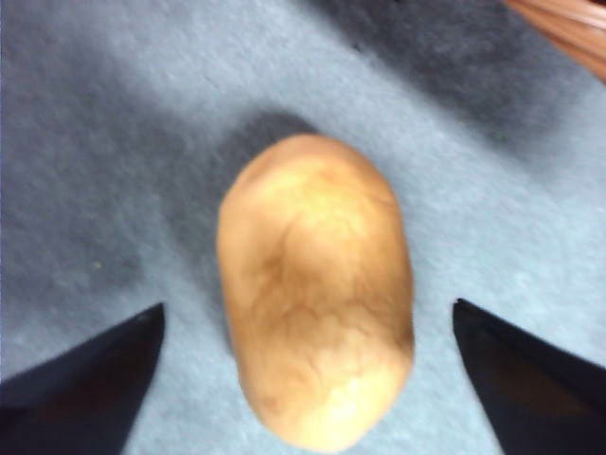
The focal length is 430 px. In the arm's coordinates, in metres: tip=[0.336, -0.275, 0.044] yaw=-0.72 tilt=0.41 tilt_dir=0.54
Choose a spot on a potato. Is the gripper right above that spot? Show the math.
Potato: pixel (318, 295)
Spot straight below the gripper: (309, 315)
Gap right in the picture ≈ -0.002 m
Gap up in the picture ≈ 0.009 m
Picture right, in the arm's axes = (cos(yaw), sin(yaw)) = (cos(-0.72), sin(-0.72)) = (0.752, -0.659)
Picture up, in the arm's axes = (-sin(yaw), cos(yaw)) = (0.659, 0.752)
Move = gap right × picture right + gap up × picture up = -0.002 × (0.752, -0.659) + 0.009 × (0.659, 0.752) = (0.004, 0.008) m
New position = tip + move = (0.336, -0.275) + (0.004, 0.008) = (0.340, -0.267) m
Distance to move = √(0.004² + 0.008²) = 0.009 m
Lined up (within 0.02 m)? 0.009 < 0.02, so yes
